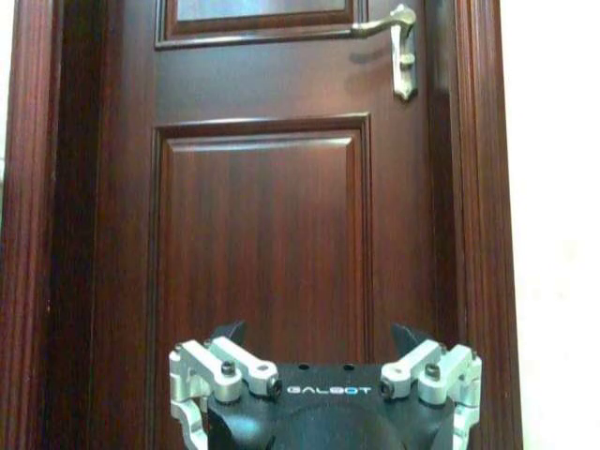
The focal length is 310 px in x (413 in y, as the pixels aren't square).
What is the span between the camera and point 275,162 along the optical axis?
2.042 feet

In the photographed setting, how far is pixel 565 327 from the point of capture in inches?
18.38

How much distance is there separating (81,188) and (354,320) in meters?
0.571

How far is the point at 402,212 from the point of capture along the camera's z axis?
0.593 m

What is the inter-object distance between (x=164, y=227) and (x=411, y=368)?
602 mm

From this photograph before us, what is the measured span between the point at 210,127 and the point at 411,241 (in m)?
0.440

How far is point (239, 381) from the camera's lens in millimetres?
134

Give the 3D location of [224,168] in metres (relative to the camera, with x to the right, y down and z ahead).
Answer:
(-0.164, -0.094, 0.630)

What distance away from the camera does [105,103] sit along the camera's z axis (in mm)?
653

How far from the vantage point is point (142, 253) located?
0.629 meters

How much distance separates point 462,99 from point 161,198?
0.580m

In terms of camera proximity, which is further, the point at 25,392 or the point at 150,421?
the point at 150,421

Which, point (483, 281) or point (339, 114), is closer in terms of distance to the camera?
point (483, 281)

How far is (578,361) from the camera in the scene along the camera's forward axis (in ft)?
1.515

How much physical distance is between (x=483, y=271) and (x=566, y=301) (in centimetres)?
13.7

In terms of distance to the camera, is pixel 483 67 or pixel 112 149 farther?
pixel 112 149

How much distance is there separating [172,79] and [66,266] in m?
0.345

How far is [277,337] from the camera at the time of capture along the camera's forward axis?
0.601 meters

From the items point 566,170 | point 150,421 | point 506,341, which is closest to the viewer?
point 506,341

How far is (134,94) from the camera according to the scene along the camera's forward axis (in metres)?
0.652

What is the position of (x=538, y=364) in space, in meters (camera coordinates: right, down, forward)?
(0.357, 0.154, 0.465)

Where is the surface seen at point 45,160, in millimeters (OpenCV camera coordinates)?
(-459, -91, 539)

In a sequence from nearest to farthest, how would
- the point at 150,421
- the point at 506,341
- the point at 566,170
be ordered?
the point at 506,341 → the point at 566,170 → the point at 150,421
